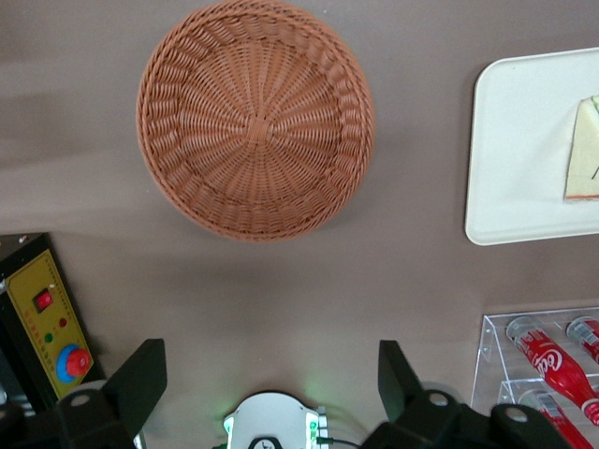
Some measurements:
According to the wrist camera, the wicker basket near (256, 125) sits relative to the claw's center line at 135 millimeters up.
Relative to my fingers, the wicker basket near (256, 125) is on my left.
Depth-wise, along the approach, the wicker basket near (256, 125) lies in front of the fingers by 349 millimeters.
